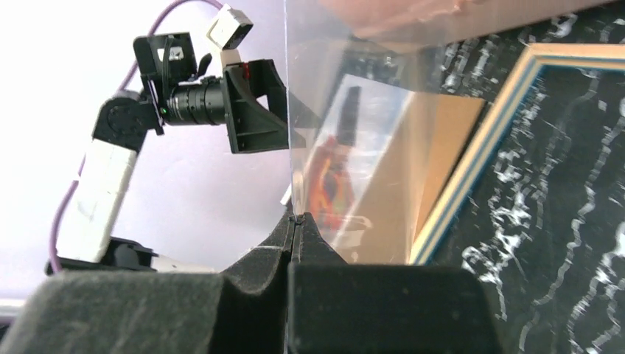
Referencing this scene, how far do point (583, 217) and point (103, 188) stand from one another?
0.568 meters

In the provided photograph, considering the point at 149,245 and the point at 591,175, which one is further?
the point at 149,245

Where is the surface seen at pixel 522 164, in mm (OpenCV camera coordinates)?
(257, -20, 389)

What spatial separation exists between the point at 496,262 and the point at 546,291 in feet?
0.197

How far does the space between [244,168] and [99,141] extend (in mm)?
462

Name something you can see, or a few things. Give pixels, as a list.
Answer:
- upright clear plastic sheet (346, 110)

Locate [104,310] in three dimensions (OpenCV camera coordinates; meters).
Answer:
(-0.020, 0.013, 0.030)

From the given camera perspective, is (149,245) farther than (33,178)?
Yes

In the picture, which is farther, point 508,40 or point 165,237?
point 165,237

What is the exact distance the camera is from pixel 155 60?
1.295 feet

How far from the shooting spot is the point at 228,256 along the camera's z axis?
35.62 inches

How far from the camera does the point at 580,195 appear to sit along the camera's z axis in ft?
1.083

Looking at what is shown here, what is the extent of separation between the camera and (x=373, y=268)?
0.033 meters

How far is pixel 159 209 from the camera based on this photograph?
798 mm

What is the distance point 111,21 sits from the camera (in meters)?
0.671

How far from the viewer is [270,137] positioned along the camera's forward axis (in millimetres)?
380

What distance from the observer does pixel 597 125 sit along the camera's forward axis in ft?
1.097

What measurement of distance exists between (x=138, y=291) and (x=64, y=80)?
2.752 ft
